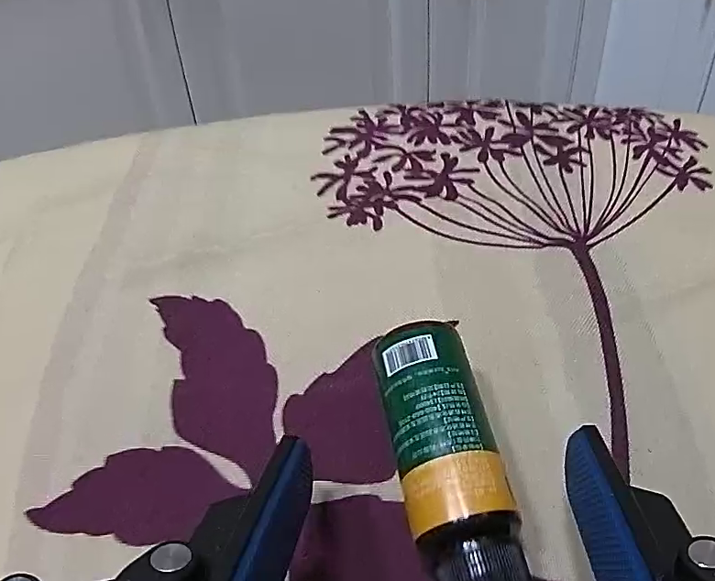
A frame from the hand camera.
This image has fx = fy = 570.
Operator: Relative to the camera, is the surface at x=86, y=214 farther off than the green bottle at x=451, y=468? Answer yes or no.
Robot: Yes
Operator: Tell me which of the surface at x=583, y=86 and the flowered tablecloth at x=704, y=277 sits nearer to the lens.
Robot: That's the flowered tablecloth at x=704, y=277.
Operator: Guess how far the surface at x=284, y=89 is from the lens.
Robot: Maybe 972mm.
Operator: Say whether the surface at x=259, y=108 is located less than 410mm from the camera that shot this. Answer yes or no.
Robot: No
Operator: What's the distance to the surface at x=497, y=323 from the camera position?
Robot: It's 160mm away.
